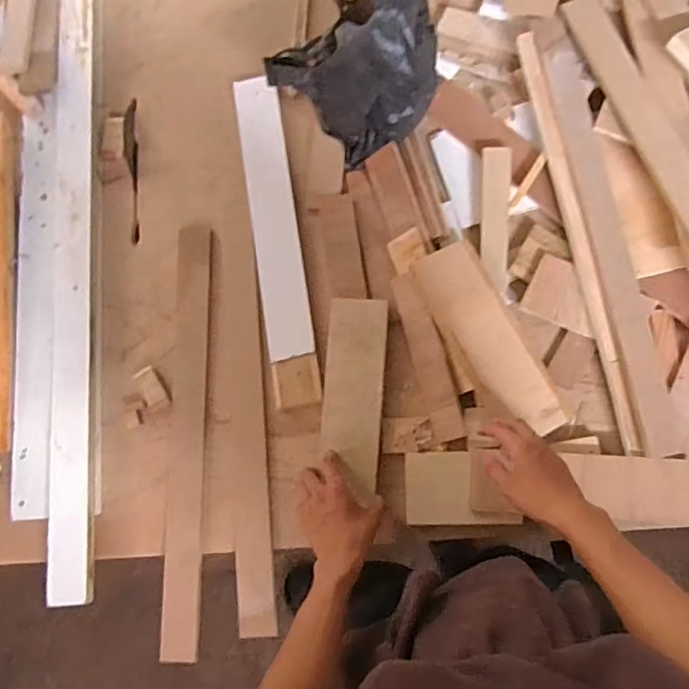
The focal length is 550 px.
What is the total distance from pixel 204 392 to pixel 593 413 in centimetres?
53.5

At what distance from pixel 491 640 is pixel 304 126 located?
729 mm

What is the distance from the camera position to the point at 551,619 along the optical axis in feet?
1.525

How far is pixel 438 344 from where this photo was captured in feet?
2.381

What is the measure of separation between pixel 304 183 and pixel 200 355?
0.961 ft

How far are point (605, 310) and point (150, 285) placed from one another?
0.638 m

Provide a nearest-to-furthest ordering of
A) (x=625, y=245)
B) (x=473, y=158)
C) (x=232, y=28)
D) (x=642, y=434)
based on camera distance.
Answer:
(x=642, y=434) → (x=625, y=245) → (x=473, y=158) → (x=232, y=28)

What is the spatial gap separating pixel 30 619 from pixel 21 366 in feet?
3.552

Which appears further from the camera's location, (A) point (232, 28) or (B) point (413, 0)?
(A) point (232, 28)

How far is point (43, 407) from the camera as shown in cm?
79.1

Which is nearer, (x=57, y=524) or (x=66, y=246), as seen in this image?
(x=57, y=524)

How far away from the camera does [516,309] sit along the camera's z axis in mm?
734

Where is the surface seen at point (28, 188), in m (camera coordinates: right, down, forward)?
(-0.479, -0.231, 0.895)

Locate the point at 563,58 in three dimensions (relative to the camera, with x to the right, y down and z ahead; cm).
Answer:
(29.3, -37.4, 76.4)

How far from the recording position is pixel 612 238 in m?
0.708

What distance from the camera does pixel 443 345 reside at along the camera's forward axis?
72.3 cm

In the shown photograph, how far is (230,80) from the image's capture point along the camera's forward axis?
921 mm

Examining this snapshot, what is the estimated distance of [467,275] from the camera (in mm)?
727

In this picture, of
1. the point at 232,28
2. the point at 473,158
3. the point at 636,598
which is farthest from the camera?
the point at 232,28

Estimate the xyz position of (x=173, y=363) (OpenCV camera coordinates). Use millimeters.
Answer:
(-245, 32, 810)

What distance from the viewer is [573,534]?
0.498 metres

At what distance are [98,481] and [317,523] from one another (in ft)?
1.107
